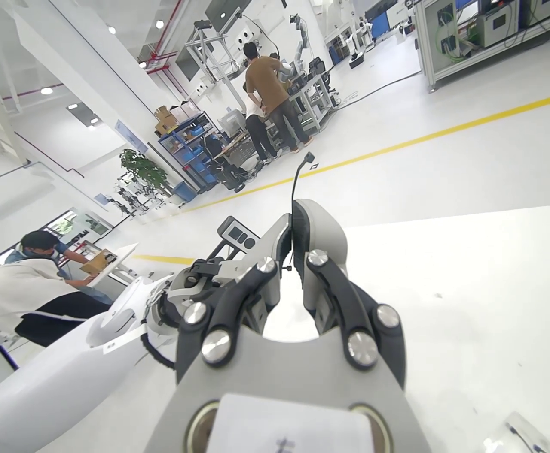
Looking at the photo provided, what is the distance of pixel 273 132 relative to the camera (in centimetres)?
403.5

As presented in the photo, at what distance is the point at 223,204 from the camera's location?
3.529m

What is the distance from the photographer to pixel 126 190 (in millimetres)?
5396

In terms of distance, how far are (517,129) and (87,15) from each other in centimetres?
654.5

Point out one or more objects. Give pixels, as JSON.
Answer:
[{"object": "small clear packet", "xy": [517, 433]}, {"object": "thin black zip tie", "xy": [309, 157]}]

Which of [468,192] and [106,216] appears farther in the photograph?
[106,216]

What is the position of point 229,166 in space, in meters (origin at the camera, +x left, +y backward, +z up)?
(1.244, -3.845, 0.923)

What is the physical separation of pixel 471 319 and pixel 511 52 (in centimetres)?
331.1

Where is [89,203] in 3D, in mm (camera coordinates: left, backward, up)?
(5498, -5217, 243)

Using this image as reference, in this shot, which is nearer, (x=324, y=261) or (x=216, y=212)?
(x=324, y=261)

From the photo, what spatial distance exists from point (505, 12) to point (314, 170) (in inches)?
92.78

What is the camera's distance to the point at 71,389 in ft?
0.634

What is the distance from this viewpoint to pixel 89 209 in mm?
5204

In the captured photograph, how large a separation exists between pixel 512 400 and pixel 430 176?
4.949ft

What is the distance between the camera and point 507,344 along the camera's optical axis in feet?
0.804

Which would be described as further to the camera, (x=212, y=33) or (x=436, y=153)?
(x=212, y=33)

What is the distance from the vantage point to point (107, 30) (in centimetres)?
368.7

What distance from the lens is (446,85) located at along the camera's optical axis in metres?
2.295
